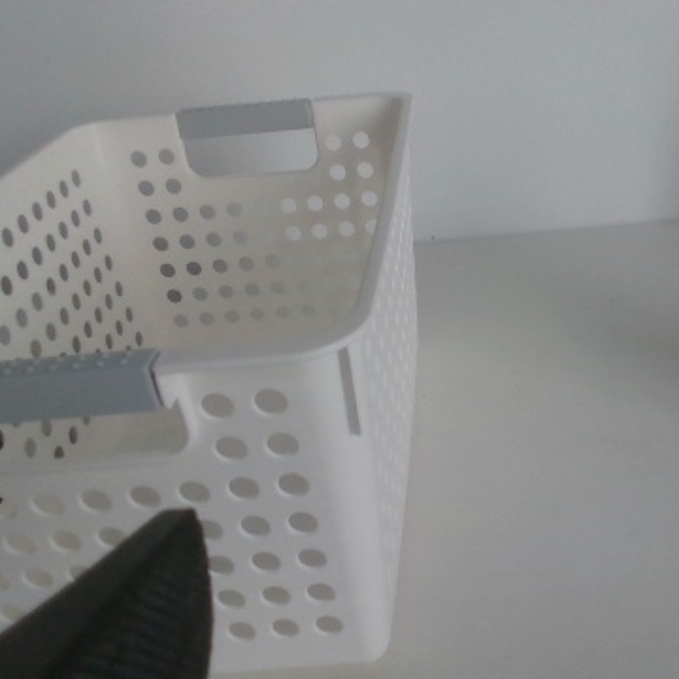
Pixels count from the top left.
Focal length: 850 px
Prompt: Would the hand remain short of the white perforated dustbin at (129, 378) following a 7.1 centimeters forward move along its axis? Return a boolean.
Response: true

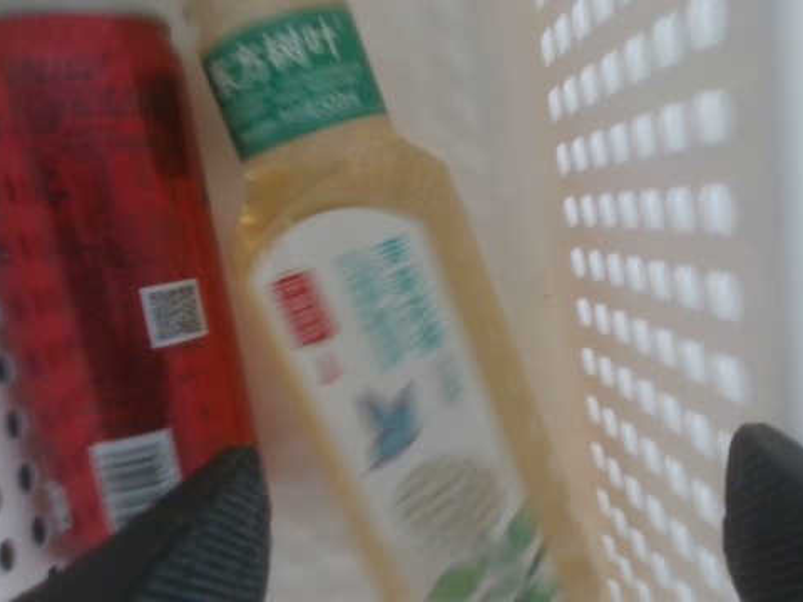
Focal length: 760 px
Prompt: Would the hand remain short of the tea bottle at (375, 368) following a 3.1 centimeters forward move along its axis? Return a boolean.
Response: true

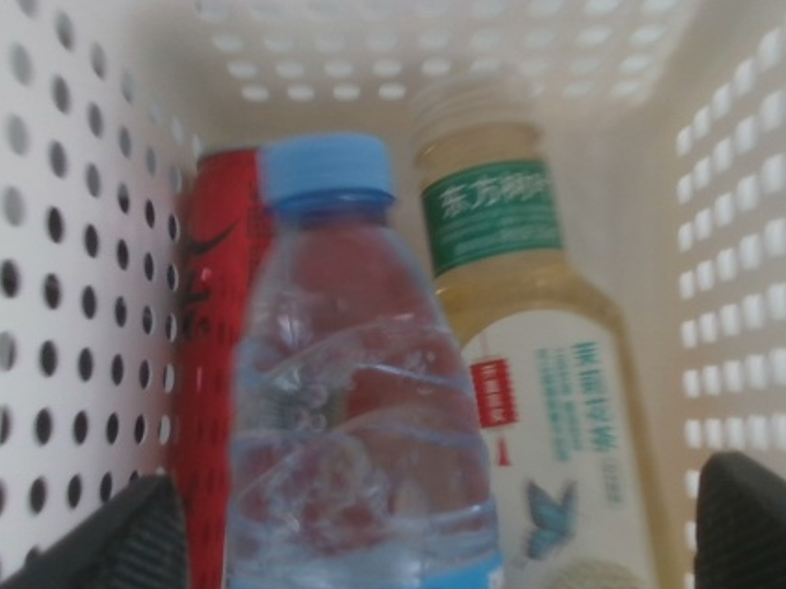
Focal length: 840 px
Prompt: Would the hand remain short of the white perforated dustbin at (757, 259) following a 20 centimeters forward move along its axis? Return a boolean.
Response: false

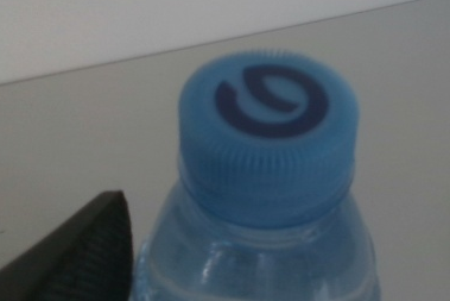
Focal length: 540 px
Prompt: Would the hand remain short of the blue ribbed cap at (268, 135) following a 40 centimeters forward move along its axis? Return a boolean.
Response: false

